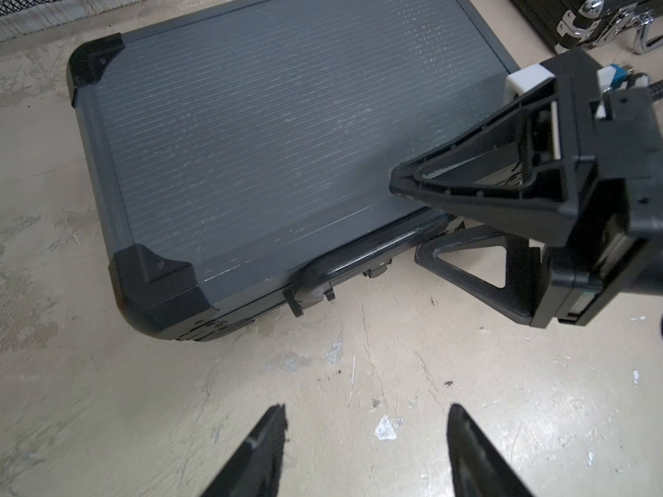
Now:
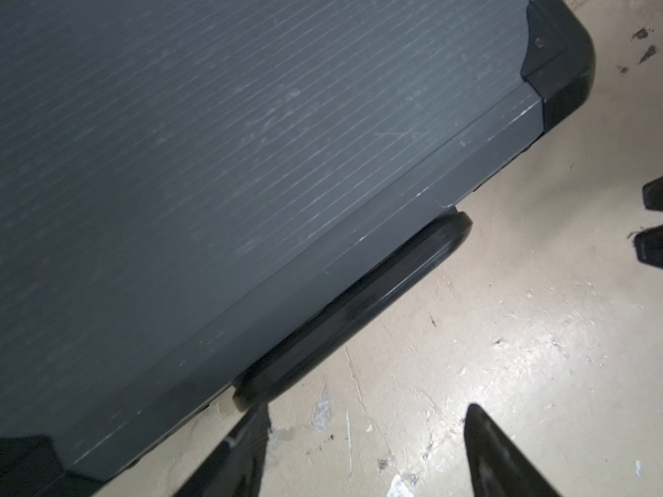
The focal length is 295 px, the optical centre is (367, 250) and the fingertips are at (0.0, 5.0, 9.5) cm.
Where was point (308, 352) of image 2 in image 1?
[347, 263]
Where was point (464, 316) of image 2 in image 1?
[457, 302]
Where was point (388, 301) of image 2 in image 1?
[403, 243]
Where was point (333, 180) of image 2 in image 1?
[384, 159]
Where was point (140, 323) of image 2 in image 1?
[258, 213]
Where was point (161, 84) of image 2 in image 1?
[293, 92]
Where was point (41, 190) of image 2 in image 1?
[216, 133]
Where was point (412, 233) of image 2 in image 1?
[427, 204]
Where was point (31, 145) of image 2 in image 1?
[216, 109]
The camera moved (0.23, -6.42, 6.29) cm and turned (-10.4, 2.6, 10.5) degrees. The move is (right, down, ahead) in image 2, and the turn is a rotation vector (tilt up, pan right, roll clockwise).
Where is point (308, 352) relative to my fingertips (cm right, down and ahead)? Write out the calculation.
Match in image 1: (347, 263)
Lens distortion: small
Corrected for the turn = (347, 263) rotated by (10.4, -2.6, -10.5) degrees = (331, 214)
Shift in y = 214 - 352 = -138 px
Pixels from centre = 214 - 250 = -36 px
Depth = (focal length * move down - pixels from centre * move ahead) / shift = (295 * (-6.42) - (-36) * 6.29) / (-138) = (-1893.9 - (-226.44)) / (-138) = -1667.46 / (-138) = 12.1 cm
Right of the camera ~ -2.4 cm
Down from the camera ~ 3.9 cm
Offset = (right, down, depth) - fingertips = (-2.4, 3.9, 12.1) - (0.0, 5.0, 9.5) = (-2.4, -1.1, 2.6) cm
Would closing now pinch that exact spot? no
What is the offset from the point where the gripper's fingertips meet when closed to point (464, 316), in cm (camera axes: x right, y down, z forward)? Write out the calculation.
Match in image 1: (457, 302)
Lens distortion: small
Corrected for the turn = (457, 302) rotated by (10.4, -2.6, -10.5) degrees = (445, 232)
Shift in y = 232 - 316 = -84 px
Pixels from centre = 232 - 250 = -18 px
Depth = (focal length * move down - pixels from centre * move ahead) / shift = (295 * (-6.42) - (-18) * 6.29) / (-84) = (-1893.9 - (-113.22)) / (-84) = -1780.68 / (-84) = 21.2 cm
Right of the camera ~ 7.0 cm
Down from the camera ~ 4.5 cm
Offset = (right, down, depth) - fingertips = (7.0, 4.5, 21.2) - (0.0, 5.0, 9.5) = (7.0, -0.5, 11.7) cm
Would closing now pinch that exact spot? no
